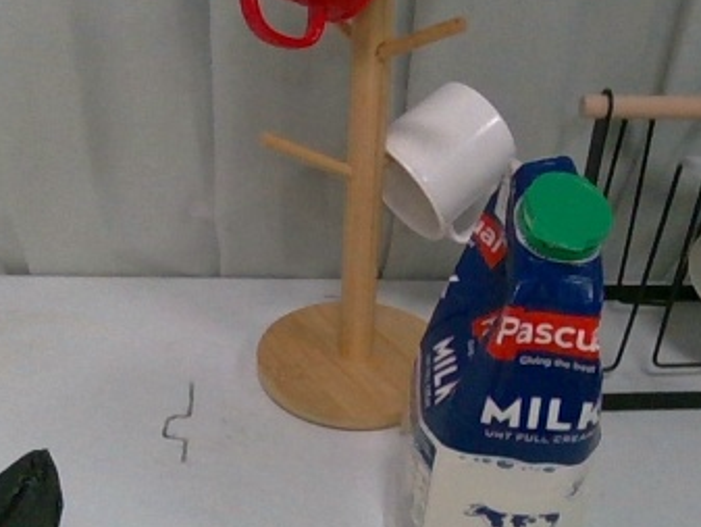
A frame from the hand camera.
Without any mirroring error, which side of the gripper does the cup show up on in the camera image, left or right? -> Right.
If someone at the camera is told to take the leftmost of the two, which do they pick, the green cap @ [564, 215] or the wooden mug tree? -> The wooden mug tree.
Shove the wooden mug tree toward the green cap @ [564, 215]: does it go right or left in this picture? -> Right.
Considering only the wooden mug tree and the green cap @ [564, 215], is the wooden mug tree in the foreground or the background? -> The background.
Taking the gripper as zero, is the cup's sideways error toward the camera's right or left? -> Right.
